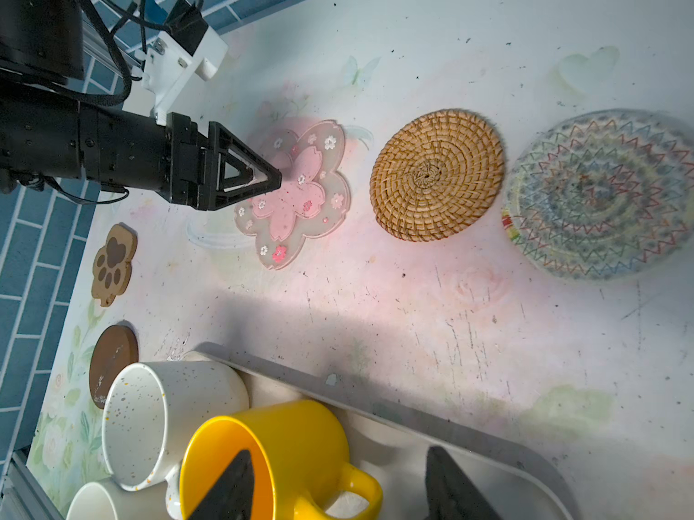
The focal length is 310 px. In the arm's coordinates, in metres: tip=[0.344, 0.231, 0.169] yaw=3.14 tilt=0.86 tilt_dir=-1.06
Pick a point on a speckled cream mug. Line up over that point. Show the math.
Speckled cream mug: pixel (143, 410)
Where the gripper would land: (440, 410)
Error right in the picture ≈ -0.256 m
Error up in the picture ≈ -0.009 m
Picture right, in the arm's axes = (cos(yaw), sin(yaw)) = (cos(3.14), sin(3.14)) = (-1.000, 0.002)
Picture up, in the arm's axes = (-sin(yaw), cos(yaw)) = (-0.002, -1.000)
Move = error right × picture right + error up × picture up = -0.256 × (-1.000, 0.002) + (-0.009) × (-0.002, -1.000) = (0.256, 0.008) m
Target = tip + move = (0.344, 0.231) + (0.256, 0.008) = (0.600, 0.239) m
Distance to move = √(0.256² + 0.008²) = 0.256 m
Lined up before moving (within 0.02 m)? 0.256 ≥ 0.02, so no
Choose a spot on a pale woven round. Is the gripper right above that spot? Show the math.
Pale woven round: pixel (439, 166)
Where the gripper would land: (440, 410)
Error right in the picture ≈ 0.016 m
Error up in the picture ≈ 0.180 m
Picture right, in the arm's axes = (cos(yaw), sin(yaw)) = (cos(3.14), sin(3.14)) = (-1.000, 0.002)
Picture up, in the arm's axes = (-sin(yaw), cos(yaw)) = (-0.002, -1.000)
Move = error right × picture right + error up × picture up = 0.016 × (-1.000, 0.002) + 0.180 × (-0.002, -1.000) = (-0.016, -0.180) m
Target = tip + move = (0.344, 0.231) + (-0.016, -0.180) = (0.328, 0.051) m
Distance to move = √((-0.016)² + (-0.180)²) = 0.181 m
Lined up (within 0.02 m)? 0.181 ≥ 0.02, so no
